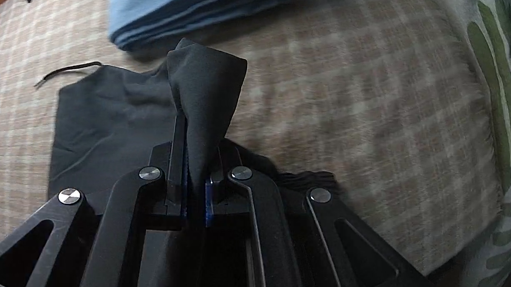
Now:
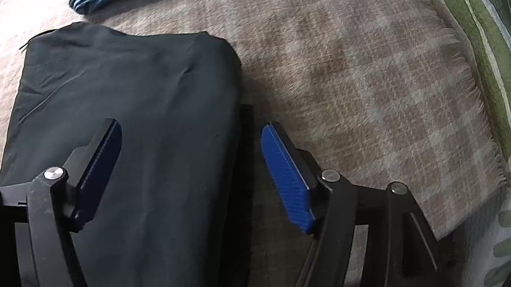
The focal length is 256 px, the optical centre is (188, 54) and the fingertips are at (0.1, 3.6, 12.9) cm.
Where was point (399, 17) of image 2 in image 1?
[442, 75]
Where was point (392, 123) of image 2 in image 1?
[430, 175]
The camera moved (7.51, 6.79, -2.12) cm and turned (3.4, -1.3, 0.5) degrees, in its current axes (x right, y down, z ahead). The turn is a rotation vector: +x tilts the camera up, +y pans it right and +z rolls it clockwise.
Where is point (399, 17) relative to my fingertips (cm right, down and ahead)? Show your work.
Match in image 1: (442, 75)
Lens distortion: too large to triangulate
Depth by eye ≈ 19.0 cm
Right of the camera ≈ 21.1 cm
Down from the camera ≈ -3.6 cm
From the fingertips = (right, down, depth) - fingertips = (21.1, -3.6, 19.0) - (0.1, 3.6, 12.9) = (21.0, -7.2, 6.1) cm
Is that point where the fingertips would close? no
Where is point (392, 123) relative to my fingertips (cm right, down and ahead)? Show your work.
Match in image 1: (430, 175)
Lens distortion: too large to triangulate
Depth by eye ≈ 14.9 cm
Right of the camera ≈ 16.2 cm
Down from the camera ≈ 5.5 cm
From the fingertips = (right, down, depth) - fingertips = (16.2, 5.5, 14.9) - (0.1, 3.6, 12.9) = (16.1, 1.9, 2.0) cm
Is that point where the fingertips would close? no
